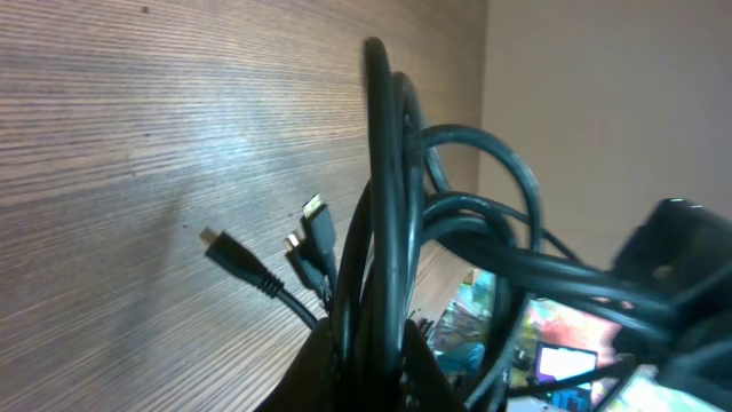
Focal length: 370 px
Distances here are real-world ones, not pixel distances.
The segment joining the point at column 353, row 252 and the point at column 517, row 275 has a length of 66 mm.
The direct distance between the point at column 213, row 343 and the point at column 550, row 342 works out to 2551 mm.
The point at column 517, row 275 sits 124 mm from the camera.
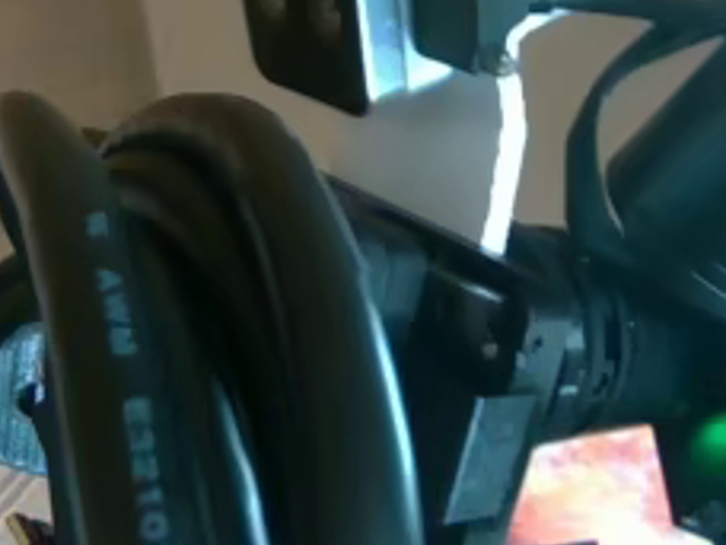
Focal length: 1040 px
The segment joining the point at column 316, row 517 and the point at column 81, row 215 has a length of 29 mm.
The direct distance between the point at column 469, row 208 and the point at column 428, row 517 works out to 62 mm.
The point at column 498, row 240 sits 217 mm from the camera.
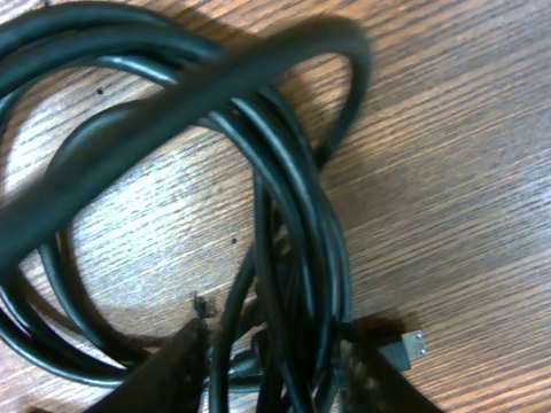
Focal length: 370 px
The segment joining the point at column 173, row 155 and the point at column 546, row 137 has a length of 113 mm.
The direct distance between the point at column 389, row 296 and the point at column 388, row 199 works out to 35 mm.
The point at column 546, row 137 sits 112 mm from the camera.
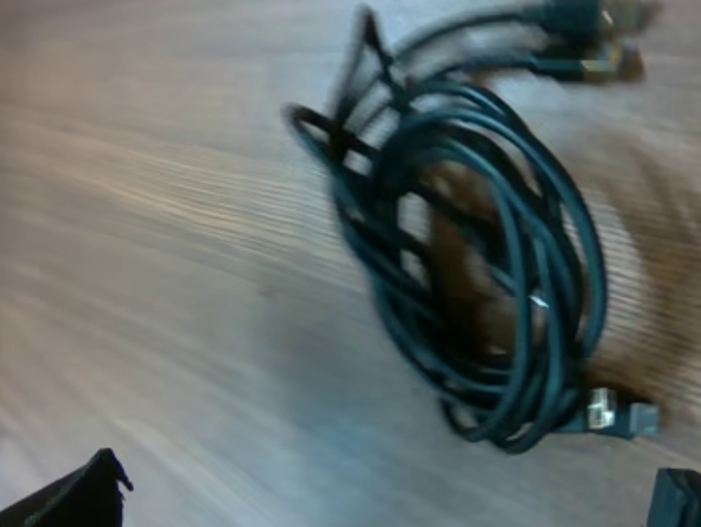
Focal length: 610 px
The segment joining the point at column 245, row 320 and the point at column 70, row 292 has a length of 203 mm.
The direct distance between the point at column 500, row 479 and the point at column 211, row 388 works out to 186 mm.
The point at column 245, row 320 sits 340 mm from the camera.
